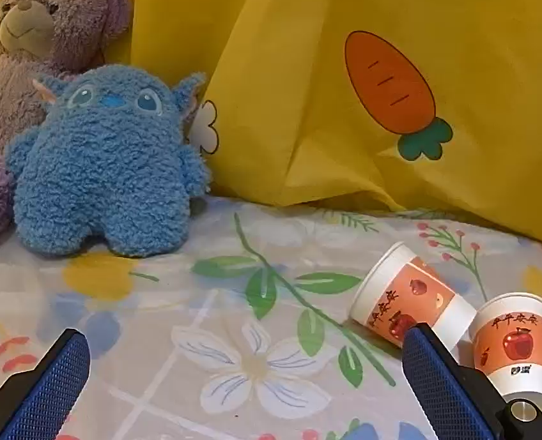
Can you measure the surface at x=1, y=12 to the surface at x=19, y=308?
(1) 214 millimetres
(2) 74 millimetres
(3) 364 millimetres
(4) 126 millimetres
(3) 364 millimetres
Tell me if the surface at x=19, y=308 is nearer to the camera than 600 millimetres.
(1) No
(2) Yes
(2) Yes
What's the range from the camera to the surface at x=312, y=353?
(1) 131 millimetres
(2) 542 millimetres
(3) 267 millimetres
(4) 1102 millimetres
(3) 267 millimetres
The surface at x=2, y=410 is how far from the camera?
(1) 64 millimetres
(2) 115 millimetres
(1) 64 millimetres
